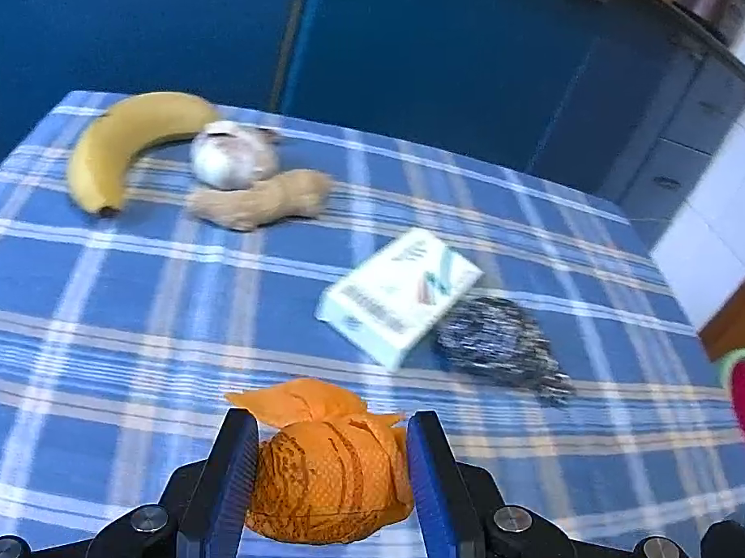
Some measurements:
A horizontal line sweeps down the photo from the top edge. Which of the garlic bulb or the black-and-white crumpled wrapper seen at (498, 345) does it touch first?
The garlic bulb.
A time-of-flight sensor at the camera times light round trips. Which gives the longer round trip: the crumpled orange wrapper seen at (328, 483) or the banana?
The banana.
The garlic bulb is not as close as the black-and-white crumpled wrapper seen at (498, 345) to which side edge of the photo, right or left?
Right.
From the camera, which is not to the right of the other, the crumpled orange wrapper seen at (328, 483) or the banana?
The banana.
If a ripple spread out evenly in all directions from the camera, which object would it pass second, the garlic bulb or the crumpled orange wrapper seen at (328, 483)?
The garlic bulb.
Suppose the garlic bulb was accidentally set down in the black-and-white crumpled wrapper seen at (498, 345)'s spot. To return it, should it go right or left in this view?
Left.
